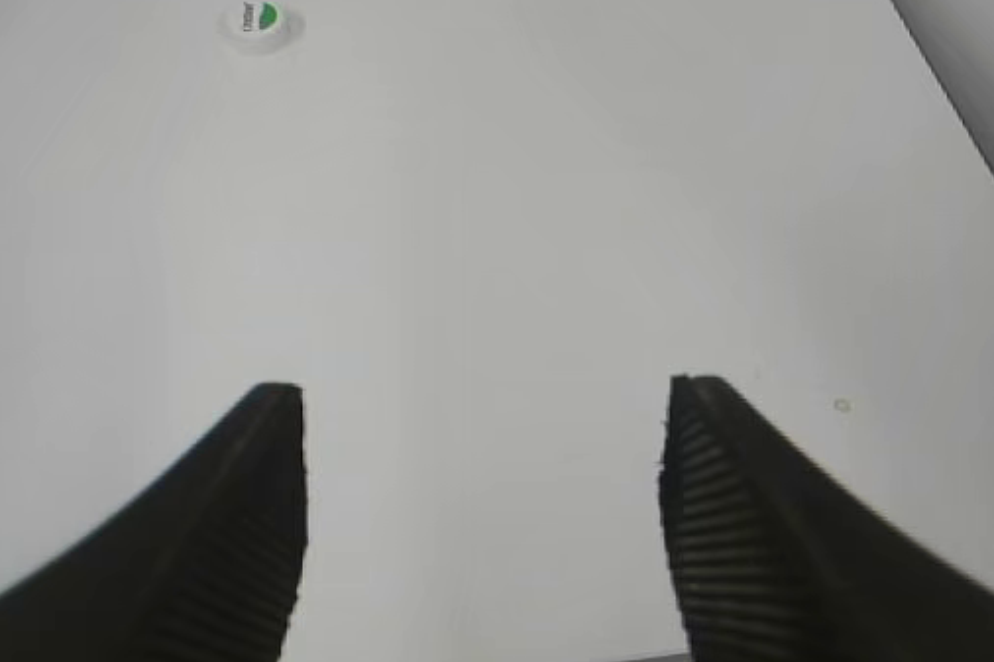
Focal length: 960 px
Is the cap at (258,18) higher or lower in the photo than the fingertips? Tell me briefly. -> In the photo, the cap at (258,18) appears higher than the fingertips.
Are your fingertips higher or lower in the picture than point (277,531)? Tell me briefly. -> In the picture, the fingertips appear higher than point (277,531).
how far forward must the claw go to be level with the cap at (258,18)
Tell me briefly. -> It's 41.6 centimetres.
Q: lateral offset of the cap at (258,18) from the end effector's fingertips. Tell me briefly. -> That's 11.4 centimetres to the left.
